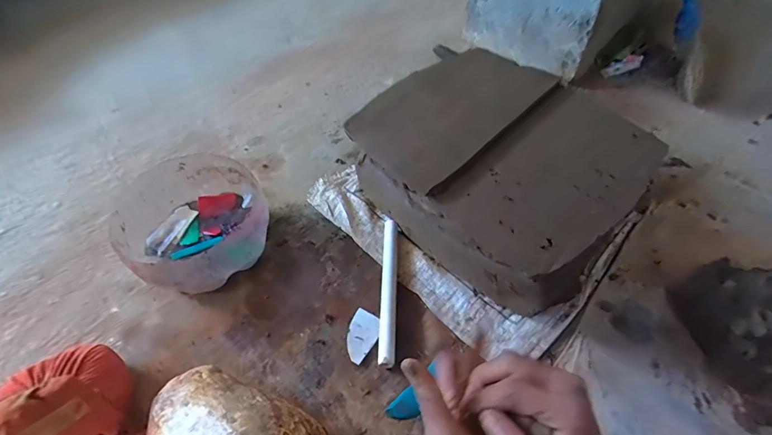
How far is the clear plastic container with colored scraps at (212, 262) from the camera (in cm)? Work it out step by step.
Edges: (108, 223), (269, 223)
True size: about 29.4 cm
Size in the image = 269 - 108 = 161 px
Focal length: about 390 px
Distance from the camera = focal length * true size / size in the image = 390 * 29.4 / 161 = 71.2 cm
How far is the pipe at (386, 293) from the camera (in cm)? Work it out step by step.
Edges: (393, 220), (385, 368)
True size: about 25.7 cm
Size in the image = sqrt((393 - 385)^2 + (368 - 220)^2) = 148 px
Distance from the camera = focal length * true size / size in the image = 390 * 25.7 / 148 = 67.7 cm
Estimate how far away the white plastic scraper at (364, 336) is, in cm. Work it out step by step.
Edges: (376, 315), (351, 360)
True size: about 8.4 cm
Size in the image = sqrt((376 - 351)^2 + (360 - 315)^2) = 51 px
Distance from the camera = focal length * true size / size in the image = 390 * 8.4 / 51 = 64.2 cm
